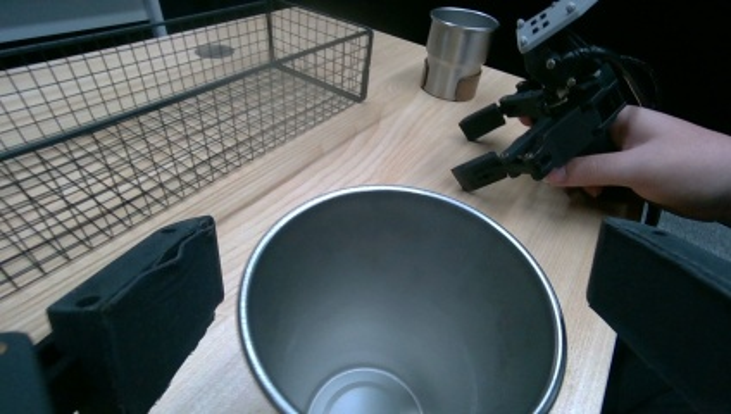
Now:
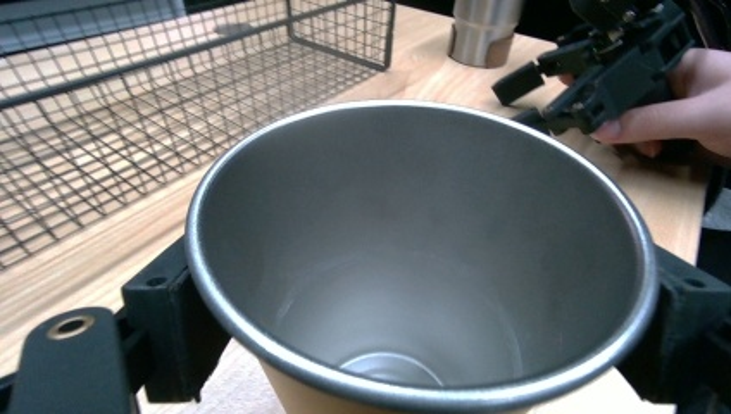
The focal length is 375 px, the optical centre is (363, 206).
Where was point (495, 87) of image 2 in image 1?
[462, 124]
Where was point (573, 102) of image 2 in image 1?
[525, 151]
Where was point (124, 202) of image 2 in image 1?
[111, 235]
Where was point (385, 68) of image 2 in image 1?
[361, 99]
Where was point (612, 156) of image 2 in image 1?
[562, 193]
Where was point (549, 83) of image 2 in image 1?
[509, 123]
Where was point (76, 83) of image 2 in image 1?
[71, 134]
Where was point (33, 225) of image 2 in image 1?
[22, 260]
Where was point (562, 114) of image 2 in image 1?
[516, 161]
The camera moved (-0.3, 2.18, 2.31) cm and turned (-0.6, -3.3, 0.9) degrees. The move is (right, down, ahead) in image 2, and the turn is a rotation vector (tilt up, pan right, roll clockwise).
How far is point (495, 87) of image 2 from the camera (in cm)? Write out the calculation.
Match in image 1: (462, 124)
Lens distortion: small
Corrected for the turn = (462, 124) rotated by (0.6, 3.3, -0.9) degrees = (484, 117)
Shift in y = 117 - 87 = 30 px
Pixels from centre = 117 - 206 = -89 px
Depth = (focal length * move down - pixels from centre * move ahead) / shift = (375 * 2.18 - (-89) * 2.31) / 30 = (817.5 - (-205.59)) / 30 = 1023.09 / 30 = 34.1 cm
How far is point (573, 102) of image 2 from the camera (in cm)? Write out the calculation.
Match in image 1: (525, 151)
Lens distortion: small
Corrected for the turn = (525, 151) rotated by (0.6, 3.3, -0.9) degrees = (551, 143)
Shift in y = 143 - 102 = 41 px
Pixels from centre = 143 - 206 = -63 px
Depth = (focal length * move down - pixels from centre * move ahead) / shift = (375 * 2.18 - (-63) * 2.31) / 41 = (817.5 - (-145.53)) / 41 = 963.03 / 41 = 23.5 cm
